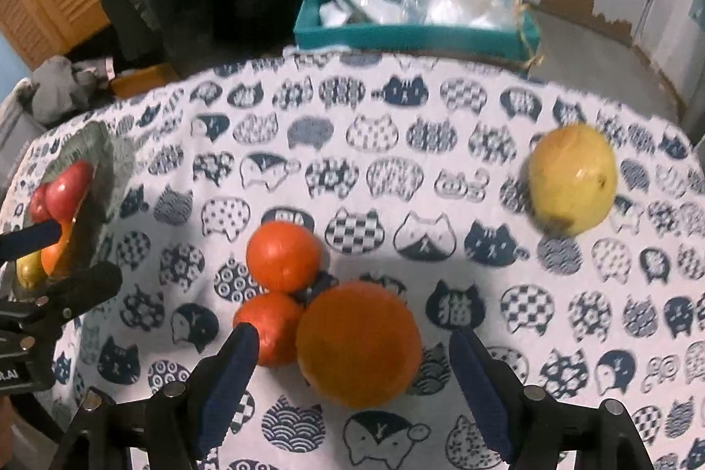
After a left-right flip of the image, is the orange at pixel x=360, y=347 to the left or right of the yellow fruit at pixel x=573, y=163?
right
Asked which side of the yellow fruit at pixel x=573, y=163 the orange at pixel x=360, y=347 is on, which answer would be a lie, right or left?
right
